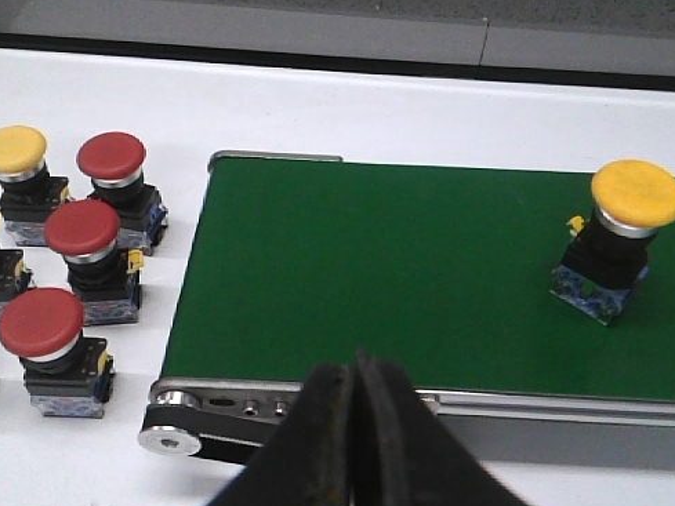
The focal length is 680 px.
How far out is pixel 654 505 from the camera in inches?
13.51

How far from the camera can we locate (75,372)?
0.344m

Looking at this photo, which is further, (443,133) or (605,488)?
(443,133)

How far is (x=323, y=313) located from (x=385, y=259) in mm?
47

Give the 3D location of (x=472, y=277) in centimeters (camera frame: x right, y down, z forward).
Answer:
(7.0, 1.3, 35.0)

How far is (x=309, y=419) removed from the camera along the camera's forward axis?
0.307 ft

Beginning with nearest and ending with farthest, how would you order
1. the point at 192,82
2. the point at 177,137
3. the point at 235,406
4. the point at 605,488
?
the point at 235,406
the point at 605,488
the point at 177,137
the point at 192,82

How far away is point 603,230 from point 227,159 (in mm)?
216

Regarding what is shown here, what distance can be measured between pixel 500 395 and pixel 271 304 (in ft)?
0.387

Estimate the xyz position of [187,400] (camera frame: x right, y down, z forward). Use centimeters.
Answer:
(-6.7, 6.6, 30.3)

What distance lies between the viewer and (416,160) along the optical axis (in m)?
0.506

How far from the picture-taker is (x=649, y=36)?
530 millimetres

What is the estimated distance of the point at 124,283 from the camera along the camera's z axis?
386mm

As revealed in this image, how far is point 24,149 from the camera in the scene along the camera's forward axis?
1.295 feet

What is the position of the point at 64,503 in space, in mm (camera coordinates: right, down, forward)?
(-135, 124, 340)

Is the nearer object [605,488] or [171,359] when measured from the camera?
[171,359]

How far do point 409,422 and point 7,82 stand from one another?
56.1 centimetres

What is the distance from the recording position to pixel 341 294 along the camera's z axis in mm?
342

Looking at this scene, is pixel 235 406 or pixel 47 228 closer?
pixel 235 406

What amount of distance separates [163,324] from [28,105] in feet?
0.801

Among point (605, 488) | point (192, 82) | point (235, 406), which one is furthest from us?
point (192, 82)

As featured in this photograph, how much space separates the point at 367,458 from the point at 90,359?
28.1 centimetres

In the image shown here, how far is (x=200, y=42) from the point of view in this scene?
575mm
